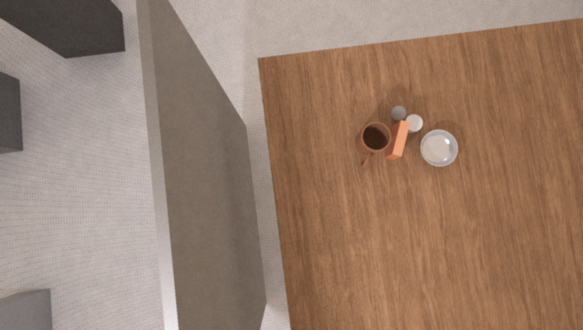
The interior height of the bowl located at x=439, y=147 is 0.9 inches.
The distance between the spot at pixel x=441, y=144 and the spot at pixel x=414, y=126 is 3.7 inches.
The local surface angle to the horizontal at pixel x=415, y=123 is 0 degrees.
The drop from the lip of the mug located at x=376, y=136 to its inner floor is 3.5 inches.
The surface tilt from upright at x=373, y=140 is 90 degrees.
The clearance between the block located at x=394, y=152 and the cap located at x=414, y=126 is 0.3 inches.
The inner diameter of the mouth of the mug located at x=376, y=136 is 2.6 inches.
